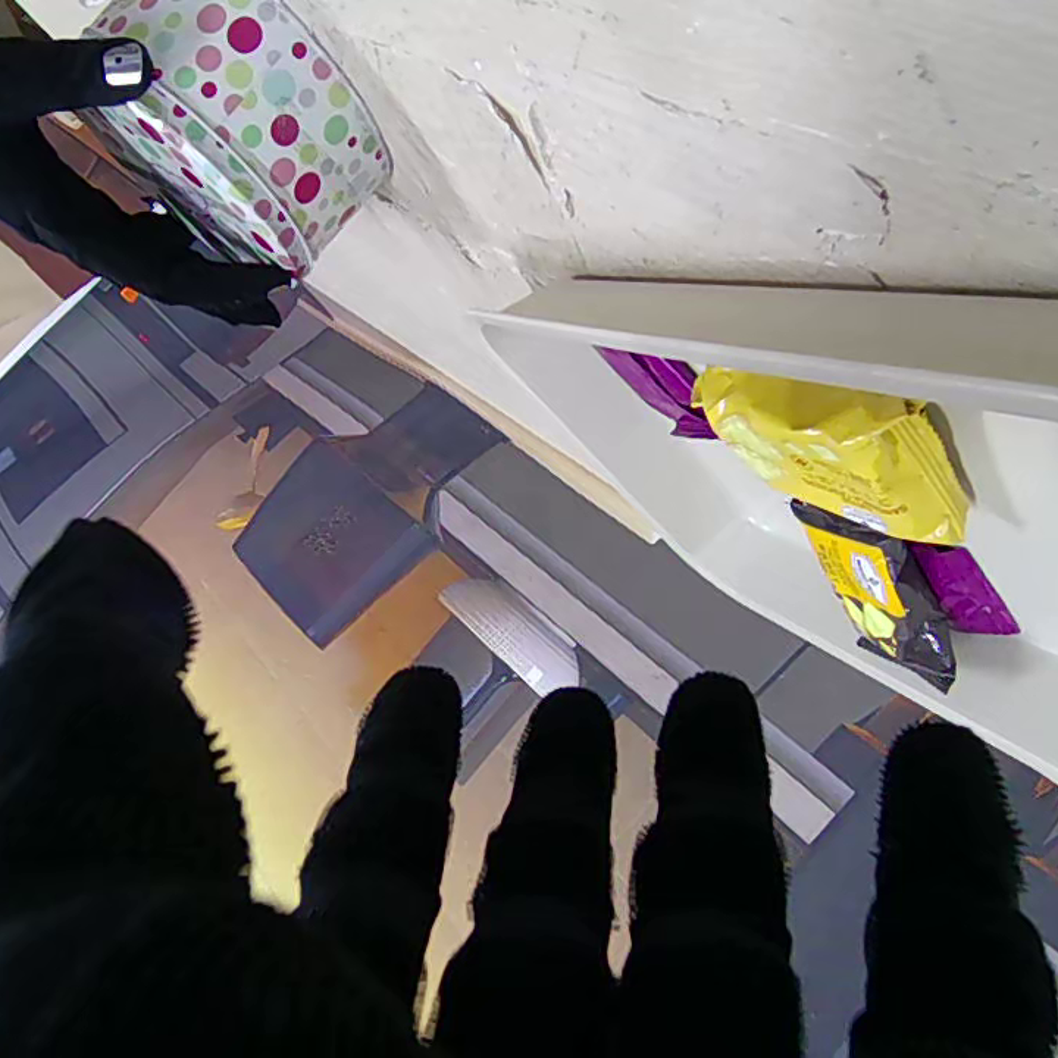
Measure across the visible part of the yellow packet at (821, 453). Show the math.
Physical size ≈ 7.1 cm
Opposite edges: (718, 436), (957, 477)
Size in pixels = sqrt((957 - 718)^2 + (477 - 436)^2) = 242 px
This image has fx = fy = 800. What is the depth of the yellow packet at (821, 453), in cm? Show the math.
Depth = focal length * physical size / size in pixels = 800 * 7.1 / 242 = 23.5 cm
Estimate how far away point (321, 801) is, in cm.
62.2
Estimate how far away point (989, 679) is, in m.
0.310
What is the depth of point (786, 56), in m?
0.163
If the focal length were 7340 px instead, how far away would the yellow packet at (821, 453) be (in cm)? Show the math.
Depth = focal length * physical size / size in pixels = 7340 * 7.1 / 242 = 215.3 cm
